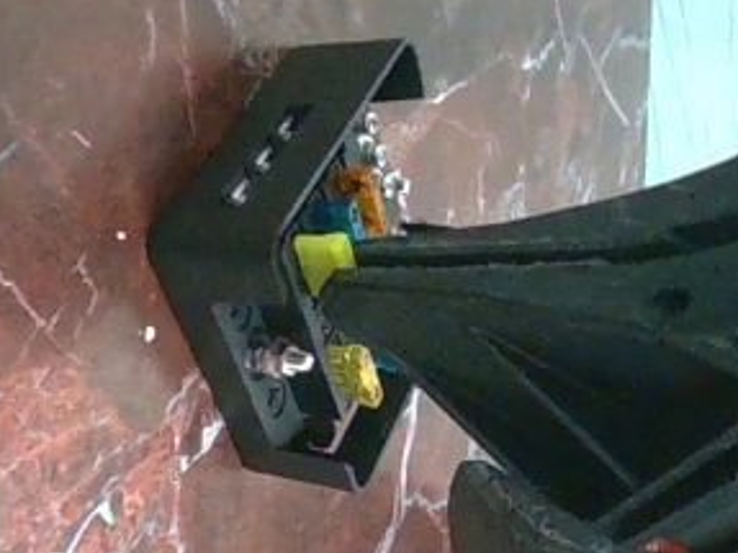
> I'm trying to figure out if pixel [456, 194] or pixel [731, 245] is closer to the camera. Which?
pixel [731, 245]
> By what amount is pixel [443, 304] deeper than pixel [533, 538]? Answer in cm.
9.6 cm
> Is pixel [718, 304] further away from the camera than pixel [189, 78]?
no
> dist pixel [731, 245] to pixel [718, 304]? Answer in cm.
1.4 cm
> Is pixel [574, 6] out past 86 cm from the camera?
no
> Between pixel [189, 78] and pixel [533, 538], what's the distance? Answer in cm.
14.9 cm
